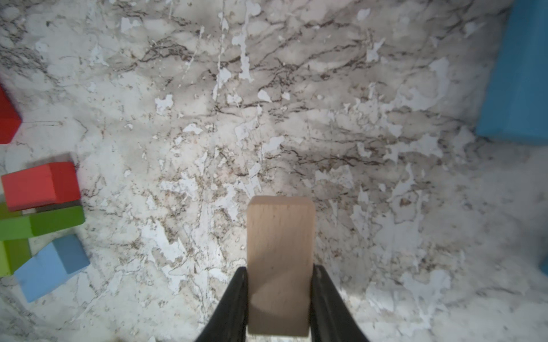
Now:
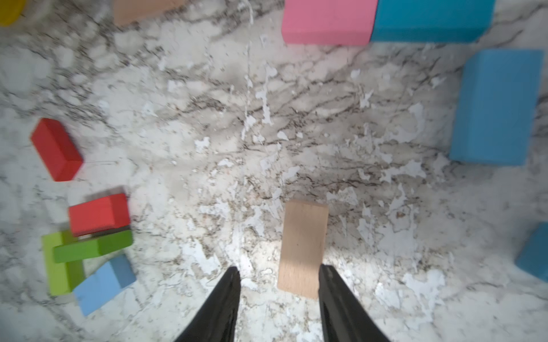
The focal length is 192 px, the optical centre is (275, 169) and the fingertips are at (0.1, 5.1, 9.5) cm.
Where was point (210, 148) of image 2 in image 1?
[174, 109]
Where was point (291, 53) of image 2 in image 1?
out of view
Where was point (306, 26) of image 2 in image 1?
out of view
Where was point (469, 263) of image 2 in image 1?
[482, 264]
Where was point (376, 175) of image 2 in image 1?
[380, 151]
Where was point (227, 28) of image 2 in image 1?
out of view
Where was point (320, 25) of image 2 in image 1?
out of view
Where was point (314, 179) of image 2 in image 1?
[301, 153]
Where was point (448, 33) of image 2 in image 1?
out of view
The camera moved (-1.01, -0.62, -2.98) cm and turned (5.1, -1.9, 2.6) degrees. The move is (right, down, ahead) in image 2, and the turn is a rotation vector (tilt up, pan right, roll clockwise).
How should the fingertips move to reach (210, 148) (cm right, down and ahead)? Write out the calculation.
Same point in image 1: (174, 109)
Lens distortion: small
Corrected for the turn = (174, 109) rotated by (-5.1, 1.9, -2.6) degrees = (182, 132)
Parallax in x = 182 - 210 = -28 px
Pixels from centre = 182 - 275 = -93 px
Depth = (focal length * move right - pixels from centre * move ahead) / parallax = (192 * (-1.01) - (-93) * (-2.98)) / (-28) = (-193.92 - 277.14) / (-28) = -471.06 / (-28) = 16.8 cm
Right of the camera = (x - centre x) * depth / focal length = (210 - 275) * 16.8 / 192 = -5.7 cm
Down from the camera = (y - centre y) * depth / focal length = (148 - 169) * 16.8 / 192 = -1.8 cm
From the fingertips = (right, down, depth) - fingertips = (-5.7, -1.8, 16.8) - (0.1, 5.1, 9.5) = (-5.8, -6.9, 7.3) cm
Between the fingers? no
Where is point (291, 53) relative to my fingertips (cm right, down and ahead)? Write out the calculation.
Same point in image 1: out of view, so can't triangulate
Depth ~ 14.8 cm
Right of the camera ~ 1.3 cm
Down from the camera ~ -8.4 cm
From the fingertips = (right, down, depth) - fingertips = (1.3, -8.4, 14.8) - (0.1, 5.1, 9.5) = (1.2, -13.5, 5.3) cm
Between the fingers? no
